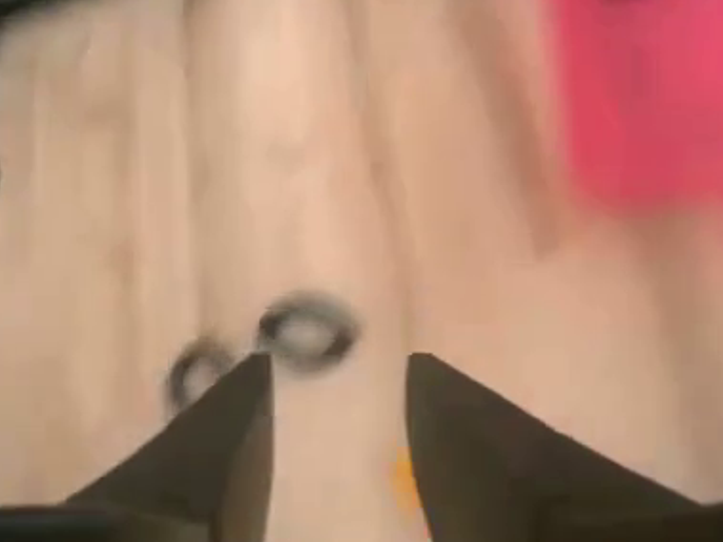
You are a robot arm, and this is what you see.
### How far is pixel <645, 50> from where the picture was taken? Measure in millimetres. Leave out the unit.
381

### Say whether pixel <617, 348> is located less than 500 mm from the camera that shot this.
Yes.

### How far does pixel <124, 168> sit from pixel <645, 50>? Measure in millimetres. Leave out the unit.
352

### How far is pixel <586, 63> from me, looking through this camera? Measure in millimetres. Leave out the unit.
386

### how far is it pixel <531, 35> to pixel <586, 63>
Measure in millimetres. Leave out the unit.
40

### Let me know the depth of pixel <124, 168>. Measure in millimetres. Leave out the unit.
448

